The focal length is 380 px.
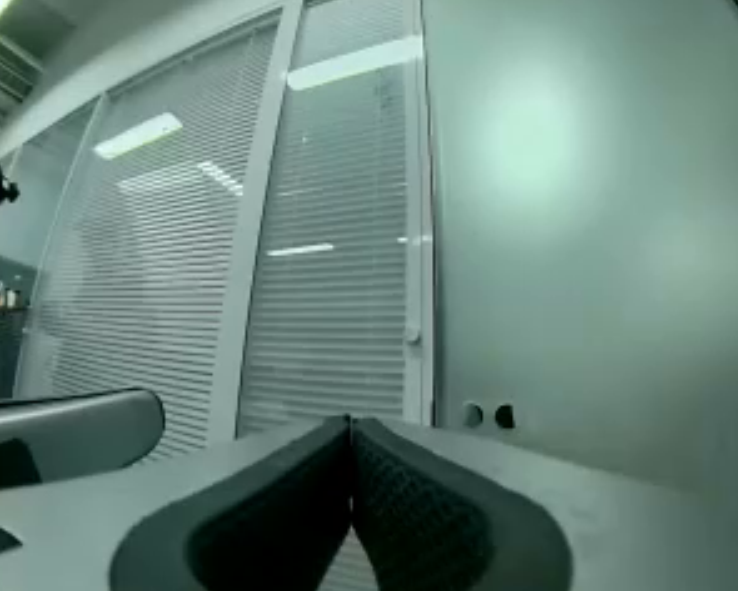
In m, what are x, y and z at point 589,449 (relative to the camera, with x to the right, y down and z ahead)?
(0.361, 0.264, 0.580)

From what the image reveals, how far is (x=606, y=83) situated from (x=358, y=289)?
71.2cm

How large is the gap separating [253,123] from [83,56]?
218.1 cm

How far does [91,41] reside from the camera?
1.938 metres

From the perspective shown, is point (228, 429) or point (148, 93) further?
point (148, 93)

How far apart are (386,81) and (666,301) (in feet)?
2.637

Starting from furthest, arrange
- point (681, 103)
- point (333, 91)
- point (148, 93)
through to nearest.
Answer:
point (148, 93) → point (333, 91) → point (681, 103)

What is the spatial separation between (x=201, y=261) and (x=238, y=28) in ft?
3.266

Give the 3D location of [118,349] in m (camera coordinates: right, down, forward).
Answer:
(-0.730, 0.182, 0.997)

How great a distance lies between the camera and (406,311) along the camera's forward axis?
2.403 ft

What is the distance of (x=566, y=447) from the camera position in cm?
59.4

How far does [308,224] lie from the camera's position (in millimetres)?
862

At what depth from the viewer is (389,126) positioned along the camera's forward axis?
84.4 centimetres

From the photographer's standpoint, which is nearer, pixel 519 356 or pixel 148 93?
pixel 519 356

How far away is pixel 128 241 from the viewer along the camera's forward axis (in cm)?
110.1

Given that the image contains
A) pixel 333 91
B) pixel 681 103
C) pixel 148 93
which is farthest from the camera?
pixel 148 93

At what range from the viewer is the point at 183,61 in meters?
1.306

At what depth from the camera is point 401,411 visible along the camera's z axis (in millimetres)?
696

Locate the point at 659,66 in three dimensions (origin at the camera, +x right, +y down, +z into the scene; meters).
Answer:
(0.670, -0.481, 0.637)

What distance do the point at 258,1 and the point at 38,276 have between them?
1514 millimetres

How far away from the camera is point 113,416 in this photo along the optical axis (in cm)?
13.0

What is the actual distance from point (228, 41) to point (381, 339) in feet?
4.299
